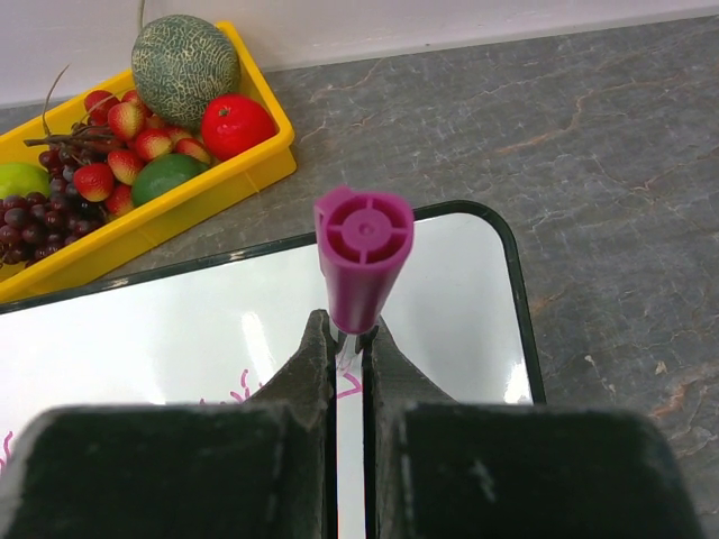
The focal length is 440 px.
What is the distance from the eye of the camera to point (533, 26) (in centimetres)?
51.6

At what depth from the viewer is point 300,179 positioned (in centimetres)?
48.4

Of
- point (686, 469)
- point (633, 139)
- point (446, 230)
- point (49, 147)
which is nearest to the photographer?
point (446, 230)

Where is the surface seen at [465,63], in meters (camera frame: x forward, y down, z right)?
(0.511, -0.242, 0.127)

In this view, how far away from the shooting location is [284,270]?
0.685 ft

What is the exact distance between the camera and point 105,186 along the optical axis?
1.518 feet

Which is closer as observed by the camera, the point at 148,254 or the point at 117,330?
the point at 117,330

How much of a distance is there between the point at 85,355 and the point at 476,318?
7.92 inches

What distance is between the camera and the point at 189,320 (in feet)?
0.719

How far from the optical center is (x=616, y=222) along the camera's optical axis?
38.0cm

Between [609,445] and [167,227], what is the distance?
487 mm

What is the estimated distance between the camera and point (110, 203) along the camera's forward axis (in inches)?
19.04

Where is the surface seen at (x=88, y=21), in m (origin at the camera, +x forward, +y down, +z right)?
(0.583, -0.333, -0.362)

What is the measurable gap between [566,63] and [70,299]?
515mm

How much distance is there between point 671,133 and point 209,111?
456 millimetres

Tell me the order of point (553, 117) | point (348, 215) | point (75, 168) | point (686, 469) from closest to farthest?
point (348, 215) → point (686, 469) → point (553, 117) → point (75, 168)

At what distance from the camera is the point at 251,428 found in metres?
0.035

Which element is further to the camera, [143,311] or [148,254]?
[148,254]

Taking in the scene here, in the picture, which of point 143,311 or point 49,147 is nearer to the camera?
point 143,311

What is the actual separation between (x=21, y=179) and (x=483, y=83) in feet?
1.769

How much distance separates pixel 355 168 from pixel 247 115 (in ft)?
0.410

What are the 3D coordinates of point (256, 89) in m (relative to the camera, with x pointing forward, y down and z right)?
(0.478, -0.198, -0.110)

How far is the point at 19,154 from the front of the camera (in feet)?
1.811
